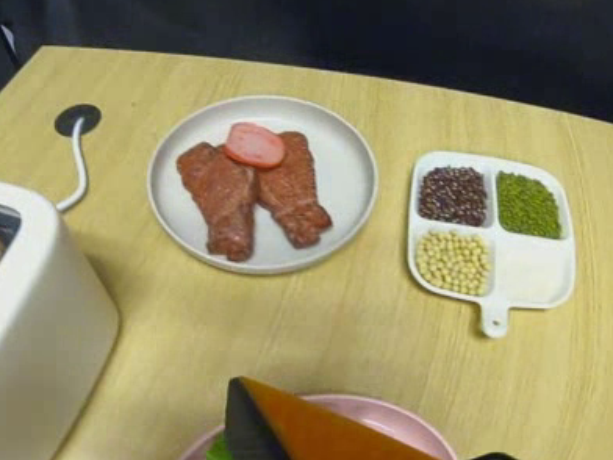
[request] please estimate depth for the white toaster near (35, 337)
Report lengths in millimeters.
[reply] Its depth is about 238 mm.
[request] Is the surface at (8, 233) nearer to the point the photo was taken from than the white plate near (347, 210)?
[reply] yep
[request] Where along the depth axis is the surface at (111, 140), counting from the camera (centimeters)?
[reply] The camera is 51.0 cm from the surface at (111, 140).
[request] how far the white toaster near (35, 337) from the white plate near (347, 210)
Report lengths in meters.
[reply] About 0.292 m apart.
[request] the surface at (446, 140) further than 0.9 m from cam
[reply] nope
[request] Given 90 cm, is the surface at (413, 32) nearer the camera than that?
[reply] yep
